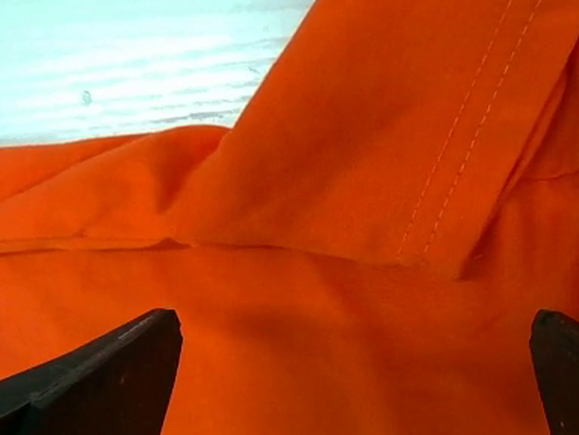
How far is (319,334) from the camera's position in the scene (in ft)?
0.58

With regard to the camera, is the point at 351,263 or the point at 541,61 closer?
the point at 541,61

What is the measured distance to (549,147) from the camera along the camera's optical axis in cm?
15.8

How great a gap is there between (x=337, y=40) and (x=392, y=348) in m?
0.09

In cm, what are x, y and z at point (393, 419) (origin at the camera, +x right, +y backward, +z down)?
(3.1, -17.4, 6.1)

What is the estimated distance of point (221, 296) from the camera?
0.607 ft

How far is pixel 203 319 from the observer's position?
18.7 cm

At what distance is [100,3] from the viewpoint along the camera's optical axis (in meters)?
0.19

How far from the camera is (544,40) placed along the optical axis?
149mm

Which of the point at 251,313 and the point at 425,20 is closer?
the point at 425,20

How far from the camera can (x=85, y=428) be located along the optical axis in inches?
4.07

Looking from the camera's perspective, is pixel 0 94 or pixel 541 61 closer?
pixel 541 61

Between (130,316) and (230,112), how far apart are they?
7.1cm

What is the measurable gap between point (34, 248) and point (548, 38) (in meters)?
0.16

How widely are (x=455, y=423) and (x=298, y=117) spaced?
0.10m

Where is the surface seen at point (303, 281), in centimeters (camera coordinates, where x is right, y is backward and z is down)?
(0.4, -17.9, 1.9)

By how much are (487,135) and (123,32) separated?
11.3 centimetres

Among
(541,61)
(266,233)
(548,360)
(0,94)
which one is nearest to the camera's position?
(548,360)

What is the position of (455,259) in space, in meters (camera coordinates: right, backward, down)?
(0.046, -0.160, 0.011)

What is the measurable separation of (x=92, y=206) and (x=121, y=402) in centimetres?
8.2

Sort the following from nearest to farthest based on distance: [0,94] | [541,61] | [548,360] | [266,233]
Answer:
[548,360], [541,61], [266,233], [0,94]

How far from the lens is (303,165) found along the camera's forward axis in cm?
16.5

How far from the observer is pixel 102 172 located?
18.2cm
